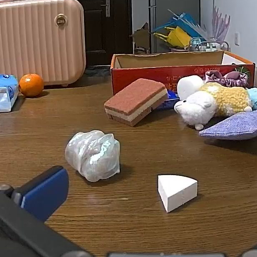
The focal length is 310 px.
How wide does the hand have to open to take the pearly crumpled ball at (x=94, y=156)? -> ~6.7 cm.
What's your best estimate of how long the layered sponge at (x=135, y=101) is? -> ~10.9 cm.
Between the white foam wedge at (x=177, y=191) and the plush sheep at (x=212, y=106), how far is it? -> ~24.2 cm.
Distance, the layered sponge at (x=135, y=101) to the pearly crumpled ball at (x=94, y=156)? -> ~20.0 cm.
